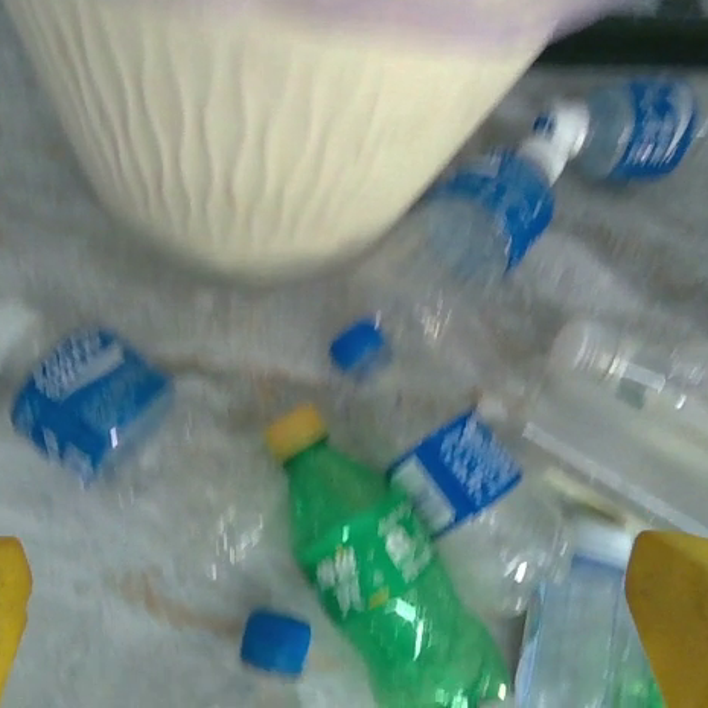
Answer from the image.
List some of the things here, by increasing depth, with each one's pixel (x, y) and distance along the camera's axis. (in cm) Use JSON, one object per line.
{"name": "green plastic bottle", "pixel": [369, 558], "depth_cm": 25.9}
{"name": "clear plastic water bottle", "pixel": [274, 646], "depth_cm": 26.0}
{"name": "clear plastic water bottle", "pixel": [497, 535], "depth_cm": 28.4}
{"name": "clear plastic water bottle", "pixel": [582, 649], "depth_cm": 31.5}
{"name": "clear plastic water bottle", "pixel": [481, 221], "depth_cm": 31.9}
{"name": "clear plastic water bottle", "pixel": [635, 130], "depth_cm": 36.1}

